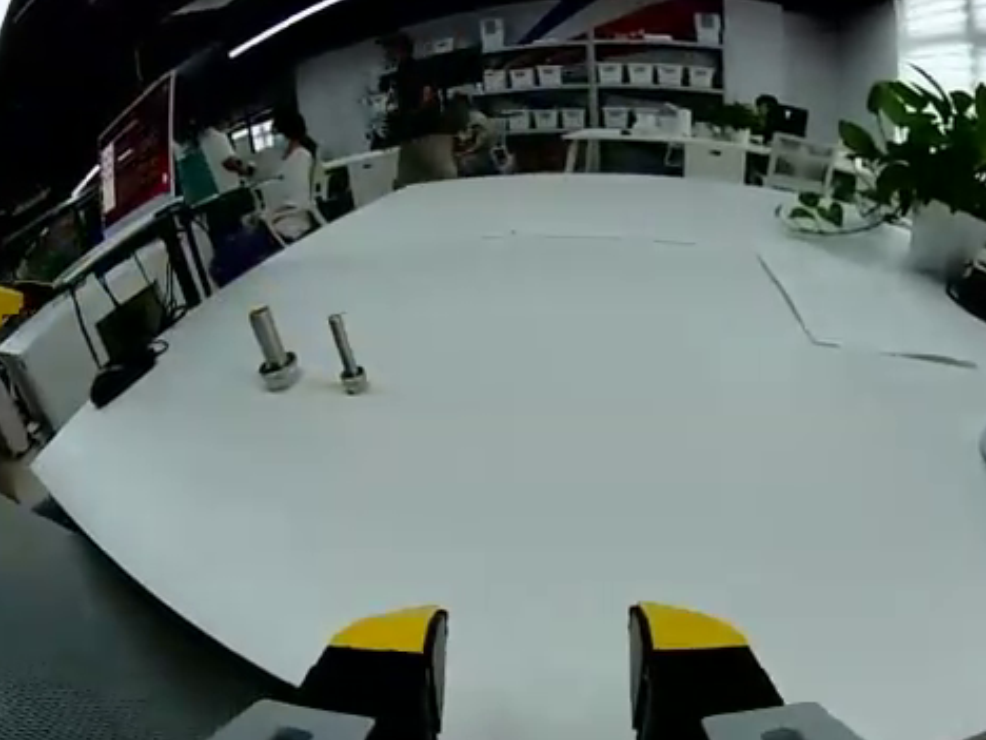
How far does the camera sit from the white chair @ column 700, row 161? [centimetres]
Estimated at 247.4 cm.

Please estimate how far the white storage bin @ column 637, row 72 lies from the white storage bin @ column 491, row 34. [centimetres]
Around 185.7 cm.

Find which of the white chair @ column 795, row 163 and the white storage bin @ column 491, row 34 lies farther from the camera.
I'd go with the white storage bin.

